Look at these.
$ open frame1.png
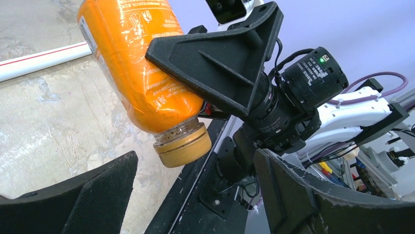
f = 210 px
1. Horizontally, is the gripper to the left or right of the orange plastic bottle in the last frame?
right
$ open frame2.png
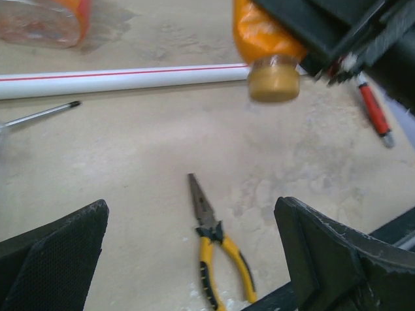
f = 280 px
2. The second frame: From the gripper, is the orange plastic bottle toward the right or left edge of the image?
right
